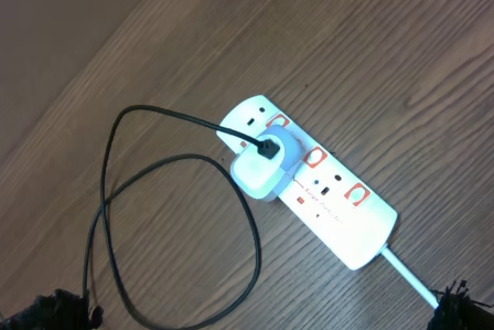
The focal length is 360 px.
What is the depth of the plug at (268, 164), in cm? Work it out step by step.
Real size ~ 6.8 cm
Opposite edges: (243, 190), (295, 138)
Apparent size = sqrt((295 - 243)**2 + (190 - 138)**2) = 74 px
Distance from the camera = focal length * real size / apparent size = 360 * 6.8 / 74 = 33.1 cm
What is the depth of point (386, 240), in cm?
31.1
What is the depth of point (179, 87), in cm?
45.3
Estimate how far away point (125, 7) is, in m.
0.500
